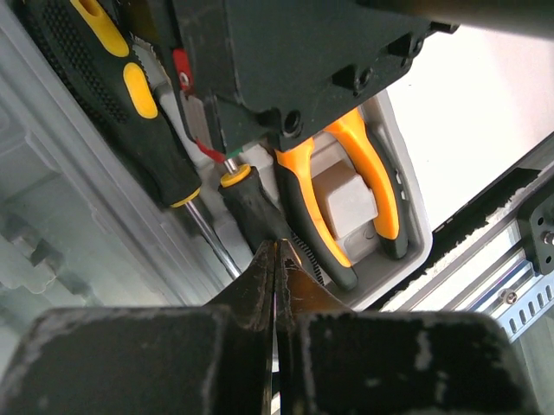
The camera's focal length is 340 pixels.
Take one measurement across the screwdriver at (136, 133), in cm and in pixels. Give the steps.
Physical span ≈ 2.3 cm
Edges: (114, 150), (164, 114)
Span in the image = √((164 − 114)² + (150 − 114)²) = 62 px
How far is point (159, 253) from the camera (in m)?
0.15
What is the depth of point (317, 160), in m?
0.16
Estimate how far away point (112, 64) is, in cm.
11.3
